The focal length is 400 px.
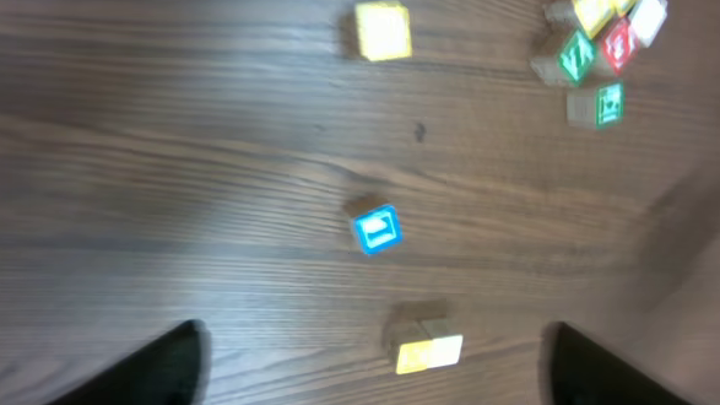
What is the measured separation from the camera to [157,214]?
263mm

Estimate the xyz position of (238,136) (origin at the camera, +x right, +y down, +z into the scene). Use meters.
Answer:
(-0.080, -0.043, 0.264)

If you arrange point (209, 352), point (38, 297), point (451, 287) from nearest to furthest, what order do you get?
point (38, 297), point (209, 352), point (451, 287)

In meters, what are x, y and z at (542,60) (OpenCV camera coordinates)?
(0.141, -0.109, 0.302)

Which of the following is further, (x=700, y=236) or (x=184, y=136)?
(x=700, y=236)

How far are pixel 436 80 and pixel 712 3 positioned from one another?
0.991 ft

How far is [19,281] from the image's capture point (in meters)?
0.25

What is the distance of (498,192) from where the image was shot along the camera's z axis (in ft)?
1.14

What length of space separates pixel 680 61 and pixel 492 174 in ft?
0.75

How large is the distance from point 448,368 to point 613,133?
28.2 cm

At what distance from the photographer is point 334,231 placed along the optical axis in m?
0.31

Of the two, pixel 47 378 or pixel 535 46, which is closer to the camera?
pixel 47 378

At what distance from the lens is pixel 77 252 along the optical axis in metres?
0.25

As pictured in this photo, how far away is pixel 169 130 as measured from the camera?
250 millimetres

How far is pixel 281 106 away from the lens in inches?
10.52

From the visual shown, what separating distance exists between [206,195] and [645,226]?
0.45m

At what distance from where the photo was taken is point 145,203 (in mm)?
258

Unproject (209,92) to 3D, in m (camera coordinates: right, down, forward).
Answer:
(-0.094, -0.069, 0.250)

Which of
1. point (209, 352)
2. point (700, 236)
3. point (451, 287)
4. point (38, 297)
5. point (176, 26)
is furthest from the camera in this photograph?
point (700, 236)

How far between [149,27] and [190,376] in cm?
21.6

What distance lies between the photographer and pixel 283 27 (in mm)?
253

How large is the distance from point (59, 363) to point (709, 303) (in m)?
0.73

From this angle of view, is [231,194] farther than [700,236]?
No
